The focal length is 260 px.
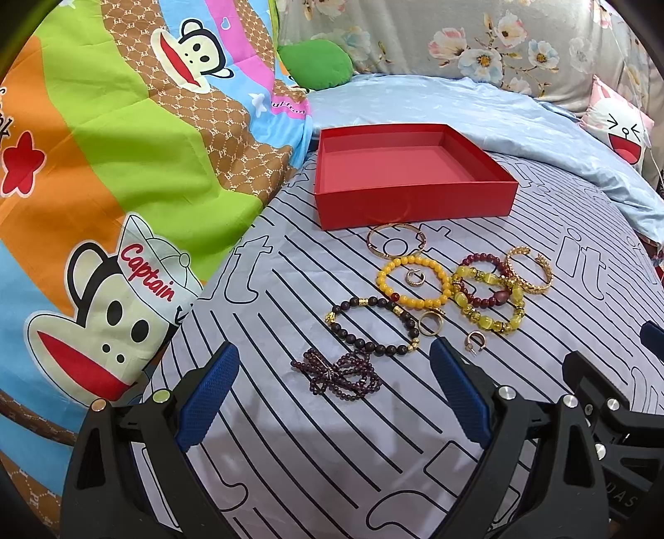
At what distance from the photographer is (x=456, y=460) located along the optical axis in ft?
0.38

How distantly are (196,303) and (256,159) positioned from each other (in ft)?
0.91

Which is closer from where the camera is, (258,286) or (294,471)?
(294,471)

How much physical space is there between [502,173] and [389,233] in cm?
17.7

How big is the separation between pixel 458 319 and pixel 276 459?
0.17 m

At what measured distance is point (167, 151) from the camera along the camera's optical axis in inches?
9.44

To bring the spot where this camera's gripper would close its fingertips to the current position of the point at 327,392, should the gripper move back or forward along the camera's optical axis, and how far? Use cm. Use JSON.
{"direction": "forward", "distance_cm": 3.6}

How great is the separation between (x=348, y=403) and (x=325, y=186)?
0.945ft

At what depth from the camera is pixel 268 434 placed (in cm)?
14.8

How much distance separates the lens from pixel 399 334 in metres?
0.19

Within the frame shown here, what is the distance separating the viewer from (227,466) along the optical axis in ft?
0.42

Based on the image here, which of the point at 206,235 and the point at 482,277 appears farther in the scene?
the point at 206,235

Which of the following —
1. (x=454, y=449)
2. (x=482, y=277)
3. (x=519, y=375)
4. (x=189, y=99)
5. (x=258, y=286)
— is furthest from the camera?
(x=189, y=99)

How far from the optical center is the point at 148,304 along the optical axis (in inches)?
8.78

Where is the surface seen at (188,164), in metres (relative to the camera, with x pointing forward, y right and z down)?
(0.271, -0.183, -0.135)

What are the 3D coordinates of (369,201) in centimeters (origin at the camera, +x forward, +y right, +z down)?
(25.9, 3.9, -7.1)

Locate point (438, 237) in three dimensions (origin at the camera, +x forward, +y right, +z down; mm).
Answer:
(255, 114, -35)

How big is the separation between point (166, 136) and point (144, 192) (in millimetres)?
75

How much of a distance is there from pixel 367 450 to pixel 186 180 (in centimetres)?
33.9

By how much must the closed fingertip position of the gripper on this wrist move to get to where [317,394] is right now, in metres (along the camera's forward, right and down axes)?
(0.036, -0.010, 0.054)

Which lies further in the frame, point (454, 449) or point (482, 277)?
point (482, 277)

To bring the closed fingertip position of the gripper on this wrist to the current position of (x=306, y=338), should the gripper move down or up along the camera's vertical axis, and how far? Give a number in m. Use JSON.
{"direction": "down", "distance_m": 0.021}

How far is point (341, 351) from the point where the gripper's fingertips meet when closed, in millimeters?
64

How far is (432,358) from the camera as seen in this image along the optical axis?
0.363ft

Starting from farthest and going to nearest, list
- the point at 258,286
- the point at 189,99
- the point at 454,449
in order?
the point at 189,99
the point at 258,286
the point at 454,449

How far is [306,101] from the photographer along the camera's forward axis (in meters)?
0.56

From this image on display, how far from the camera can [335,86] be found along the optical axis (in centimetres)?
84.9
